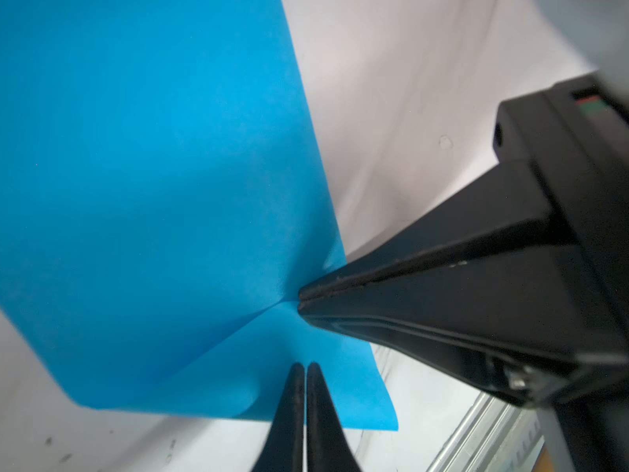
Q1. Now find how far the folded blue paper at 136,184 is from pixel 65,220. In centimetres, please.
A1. Straight-line distance, pixel 65,220 to the folded blue paper at 136,184: 1.8 centimeters.

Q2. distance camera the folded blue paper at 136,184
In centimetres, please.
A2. The distance from the camera to the folded blue paper at 136,184 is 7.1 centimeters.

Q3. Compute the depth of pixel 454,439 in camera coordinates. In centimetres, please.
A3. The range from the camera to pixel 454,439 is 19.6 centimeters.

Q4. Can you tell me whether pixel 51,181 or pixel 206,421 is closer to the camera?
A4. Between pixel 51,181 and pixel 206,421, the lens is nearest to pixel 51,181.

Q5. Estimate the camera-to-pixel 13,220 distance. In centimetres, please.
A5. From the lens, pixel 13,220 is about 6.0 centimeters away.

